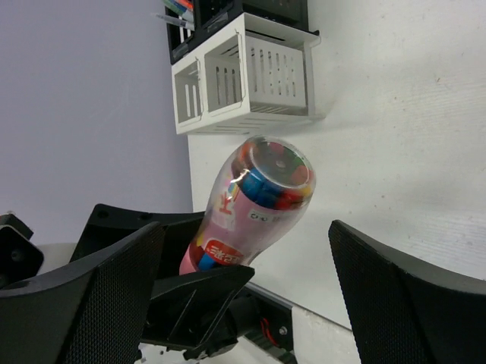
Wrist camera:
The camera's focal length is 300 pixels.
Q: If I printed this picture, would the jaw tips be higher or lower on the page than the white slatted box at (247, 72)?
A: lower
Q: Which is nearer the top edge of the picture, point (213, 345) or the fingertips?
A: the fingertips
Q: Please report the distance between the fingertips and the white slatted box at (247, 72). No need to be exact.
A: around 22 cm
